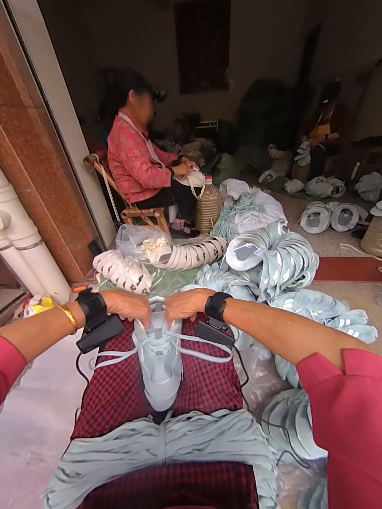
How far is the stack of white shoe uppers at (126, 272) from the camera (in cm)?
106.0
